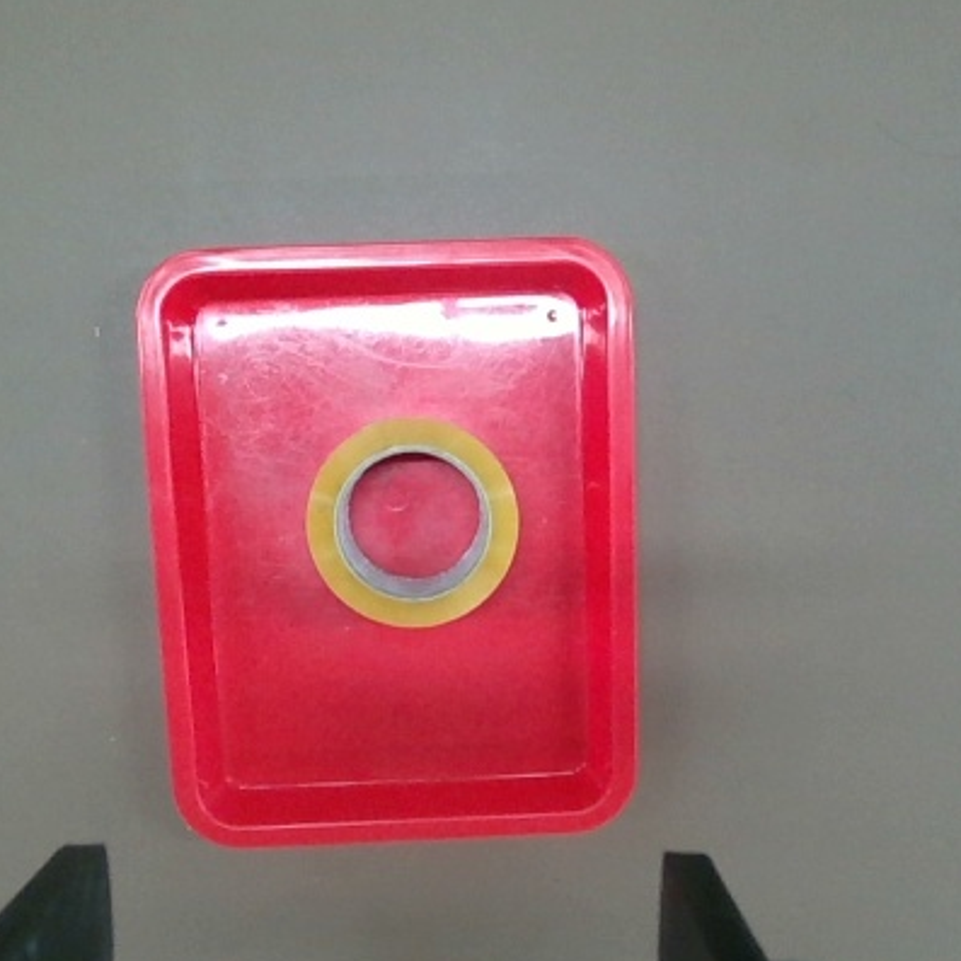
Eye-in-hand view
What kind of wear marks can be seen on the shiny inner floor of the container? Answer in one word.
Scratches
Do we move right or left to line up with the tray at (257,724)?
Left
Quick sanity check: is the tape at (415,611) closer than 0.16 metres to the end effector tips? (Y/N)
N
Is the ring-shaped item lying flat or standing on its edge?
It is lying flat.
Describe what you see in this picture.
A red rectangular tray with rounded corners sits on a plain grey surface, with a roll of yellowish tape inside it. Two dark gripper fingers show at the bottom corners of the view.
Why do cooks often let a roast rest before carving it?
Resting helps the meat hold on to its juices when it is cut.
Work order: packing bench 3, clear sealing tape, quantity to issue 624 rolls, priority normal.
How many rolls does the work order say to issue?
624 rolls
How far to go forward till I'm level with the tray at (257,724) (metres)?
Roughly 0.386 metres
